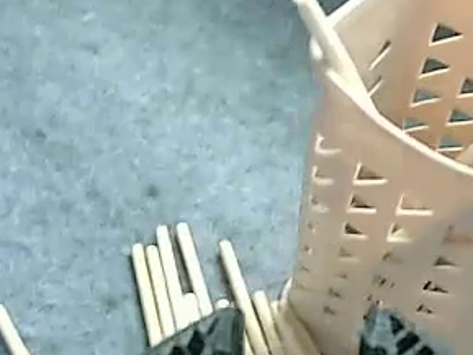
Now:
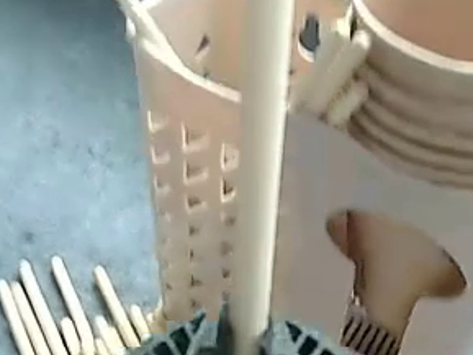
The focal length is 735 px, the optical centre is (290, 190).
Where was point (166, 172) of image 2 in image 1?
[325, 193]
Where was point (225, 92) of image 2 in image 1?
[420, 148]
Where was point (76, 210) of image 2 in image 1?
[204, 170]
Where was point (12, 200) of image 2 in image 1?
[140, 150]
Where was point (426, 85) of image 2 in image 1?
out of view
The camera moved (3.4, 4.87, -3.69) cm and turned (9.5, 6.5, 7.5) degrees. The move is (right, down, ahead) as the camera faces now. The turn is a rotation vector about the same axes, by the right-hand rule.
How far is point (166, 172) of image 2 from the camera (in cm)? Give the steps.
Match in image 1: (325, 193)
Lens distortion: small
Without the rotation = (325, 193) rotated by (-9.5, -6.5, -7.5) degrees = (250, 317)
Shift in y = 317 - 172 = 145 px
Pixels from centre = 317 - 190 = 127 px
Depth = (focal length · move down - pixels from centre · move ahead) / shift = (735 · 4.87 - 127 · (-3.69)) / 145 = (3579.45 - (-468.63)) / 145 = 4048.08 / 145 = 27.9 cm
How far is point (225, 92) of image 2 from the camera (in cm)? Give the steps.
Match in image 1: (420, 148)
Lens distortion: small
Without the rotation = (420, 148) rotated by (-9.5, -6.5, -7.5) degrees = (337, 259)
Shift in y = 259 - 92 = 167 px
Pixels from centre = 259 - 190 = 69 px
Depth = (focal length · move down - pixels from centre · move ahead) / shift = (735 · 4.87 - 69 · (-3.69)) / 167 = (3579.45 - (-254.61)) / 167 = 3834.06 / 167 = 23.0 cm
